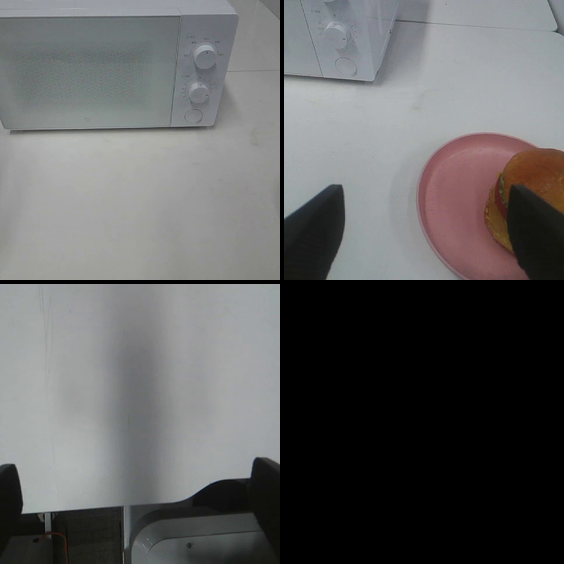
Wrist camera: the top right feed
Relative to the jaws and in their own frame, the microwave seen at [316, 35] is 165mm to the left, 45mm up and 382mm forward.
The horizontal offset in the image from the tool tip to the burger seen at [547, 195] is 118mm to the right.
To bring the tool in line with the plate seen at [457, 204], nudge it right.
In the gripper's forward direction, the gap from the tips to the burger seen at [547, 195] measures 137mm.
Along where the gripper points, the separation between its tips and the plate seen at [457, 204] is 214mm.
